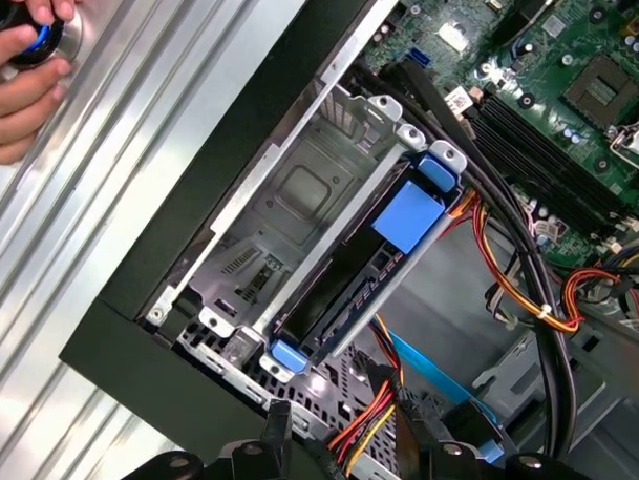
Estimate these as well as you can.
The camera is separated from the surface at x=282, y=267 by 330 mm.
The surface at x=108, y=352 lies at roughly 179 mm from the camera.
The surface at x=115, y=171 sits 344 mm from the camera.
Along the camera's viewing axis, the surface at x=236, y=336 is 192 mm out.
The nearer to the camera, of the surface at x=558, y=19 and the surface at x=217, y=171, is the surface at x=217, y=171.
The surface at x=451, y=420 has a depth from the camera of 144 mm.
